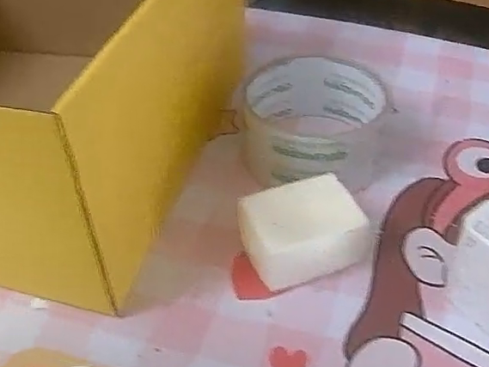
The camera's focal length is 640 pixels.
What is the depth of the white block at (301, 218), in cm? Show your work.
True size ≈ 4.8 cm
Endpoints: (289, 183), (322, 275)
Size in the image = √((322 - 289)² + (275 - 183)²) = 98 px
Distance from the camera = focal length · true size / size in the image = 640 · 4.8 / 98 = 31.3 cm
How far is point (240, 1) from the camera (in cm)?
38.7
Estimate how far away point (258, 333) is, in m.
0.292
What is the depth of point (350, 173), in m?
0.343
